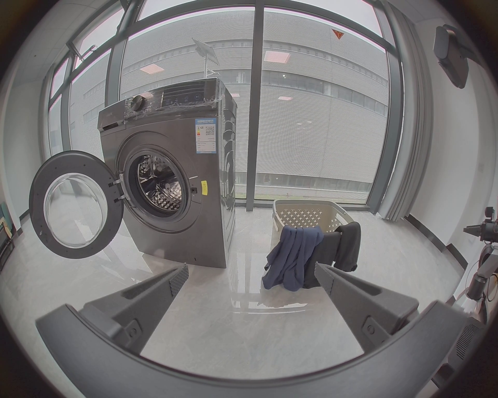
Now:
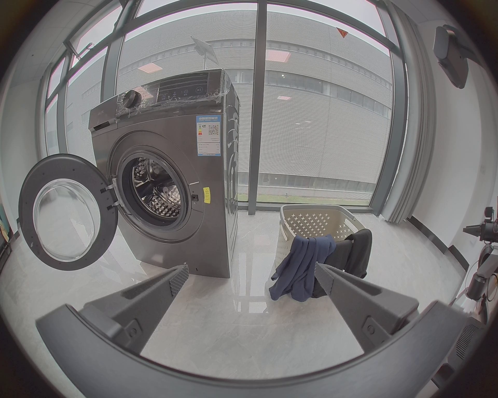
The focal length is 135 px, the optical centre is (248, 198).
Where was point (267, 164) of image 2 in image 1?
[268, 164]
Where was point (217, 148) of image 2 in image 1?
[213, 147]
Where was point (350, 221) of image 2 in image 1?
[340, 215]
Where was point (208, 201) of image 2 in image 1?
[205, 193]
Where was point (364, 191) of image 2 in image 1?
[363, 191]
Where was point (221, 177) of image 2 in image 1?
[217, 173]
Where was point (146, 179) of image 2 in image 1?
[150, 176]
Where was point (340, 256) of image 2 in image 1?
[329, 248]
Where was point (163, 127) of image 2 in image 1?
[166, 128]
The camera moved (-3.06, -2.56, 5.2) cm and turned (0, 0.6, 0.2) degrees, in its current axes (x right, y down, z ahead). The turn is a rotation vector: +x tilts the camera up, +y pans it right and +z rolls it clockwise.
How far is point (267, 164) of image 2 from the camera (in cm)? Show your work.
Same point in image 1: (268, 164)
Lens distortion: small
With the camera's turn undone = (268, 164) rotated by (0, -0.6, -0.2) degrees = (266, 164)
Shift in x = 266 - 267 = -1 px, too small to triangulate
Depth ≈ 116.3 cm
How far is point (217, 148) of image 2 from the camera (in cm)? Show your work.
Same point in image 1: (213, 147)
Lens distortion: small
With the camera's turn undone = (213, 147) rotated by (0, -0.6, -0.2) degrees = (211, 147)
Shift in x = 211 - 217 = -6 px, too small to triangulate
Depth ≈ 34.6 cm
